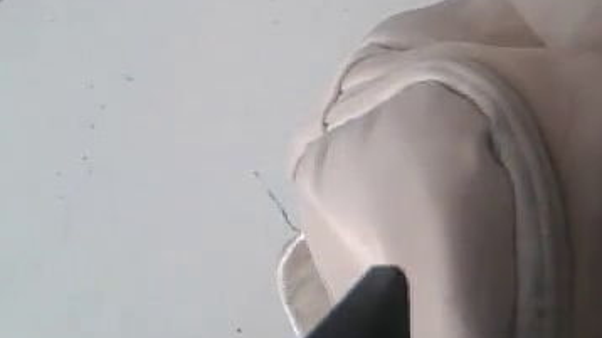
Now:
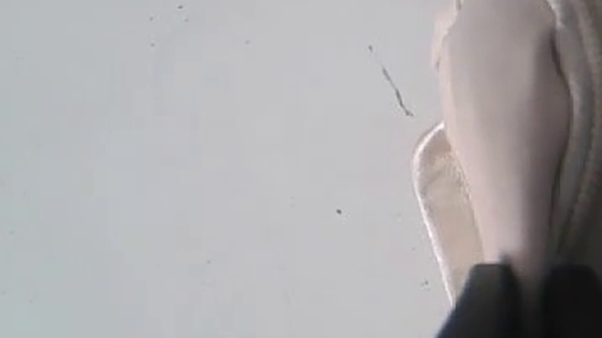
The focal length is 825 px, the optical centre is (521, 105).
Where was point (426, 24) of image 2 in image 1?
[301, 144]
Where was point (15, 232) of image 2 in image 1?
out of view
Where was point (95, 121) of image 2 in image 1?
[10, 277]
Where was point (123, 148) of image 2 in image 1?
[37, 299]
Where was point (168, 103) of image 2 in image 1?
[76, 250]
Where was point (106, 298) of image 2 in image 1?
out of view
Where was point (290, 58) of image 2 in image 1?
[183, 192]
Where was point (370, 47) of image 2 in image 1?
[254, 172]
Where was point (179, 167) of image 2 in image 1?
[89, 309]
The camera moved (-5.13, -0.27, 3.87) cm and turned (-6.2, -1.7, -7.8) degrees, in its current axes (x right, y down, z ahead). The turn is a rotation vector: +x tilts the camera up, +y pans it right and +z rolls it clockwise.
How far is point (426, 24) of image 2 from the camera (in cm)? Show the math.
Match in image 1: (301, 144)
Lens distortion: small
Corrected for the turn = (301, 144) rotated by (6.2, 1.7, 7.8) degrees = (329, 26)
Shift in x = 329 - 426 = -97 px
Pixels from centre = 329 - 521 = -192 px
Depth = (focal length * move right - pixels from centre * move ahead) / shift = (825 * (-5.13) - (-192) * 3.87) / (-97) = (-4232.25 - (-743.04)) / (-97) = -3489.21 / (-97) = 36.0 cm
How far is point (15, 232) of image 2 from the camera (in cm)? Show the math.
Match in image 1: out of view, so can't triangulate
Estimated depth ≈ 43.8 cm
